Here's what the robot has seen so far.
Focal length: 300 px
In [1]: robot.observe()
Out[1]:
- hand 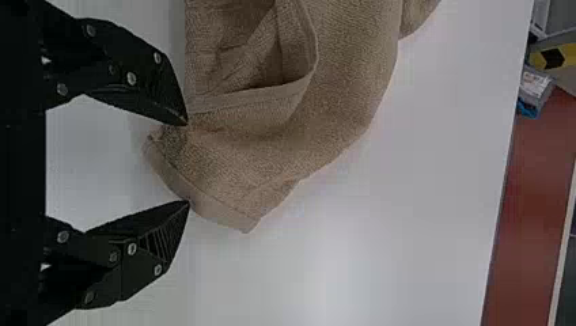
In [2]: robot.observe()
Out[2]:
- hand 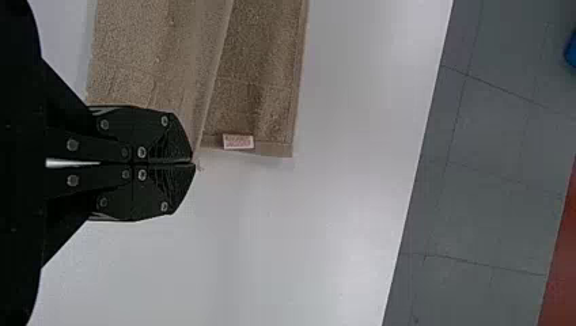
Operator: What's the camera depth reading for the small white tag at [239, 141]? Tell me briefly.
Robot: 27.5cm, roughly.
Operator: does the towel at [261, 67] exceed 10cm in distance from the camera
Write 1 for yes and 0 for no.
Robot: 1
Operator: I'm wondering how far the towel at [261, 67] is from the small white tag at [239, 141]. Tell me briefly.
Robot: Estimated: 7.4cm.
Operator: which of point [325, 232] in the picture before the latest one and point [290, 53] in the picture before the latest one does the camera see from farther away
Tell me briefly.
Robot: Point [325, 232] in the picture before the latest one is farther.
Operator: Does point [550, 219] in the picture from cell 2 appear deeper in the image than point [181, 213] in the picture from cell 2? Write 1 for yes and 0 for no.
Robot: 1
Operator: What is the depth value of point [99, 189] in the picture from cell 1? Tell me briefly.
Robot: It's roughly 19.8cm from the lens.
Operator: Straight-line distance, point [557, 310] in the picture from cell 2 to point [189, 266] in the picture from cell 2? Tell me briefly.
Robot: The distance is about 206.3cm.
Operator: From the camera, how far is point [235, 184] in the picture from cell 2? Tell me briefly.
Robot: The depth is 29.0cm.
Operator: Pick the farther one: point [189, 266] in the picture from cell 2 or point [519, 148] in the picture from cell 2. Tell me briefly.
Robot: The more distant is point [519, 148] in the picture from cell 2.
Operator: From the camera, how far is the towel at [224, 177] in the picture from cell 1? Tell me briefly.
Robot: The depth is 19.7cm.
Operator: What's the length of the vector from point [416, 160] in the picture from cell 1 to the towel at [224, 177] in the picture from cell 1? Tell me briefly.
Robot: It comes to 22.4cm.
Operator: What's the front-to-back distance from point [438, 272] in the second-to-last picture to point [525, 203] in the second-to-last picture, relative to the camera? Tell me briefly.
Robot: by 157.0cm
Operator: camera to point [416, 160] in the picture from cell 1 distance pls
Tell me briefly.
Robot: 32.6cm.
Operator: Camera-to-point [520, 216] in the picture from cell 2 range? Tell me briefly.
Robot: It's 144.9cm away.
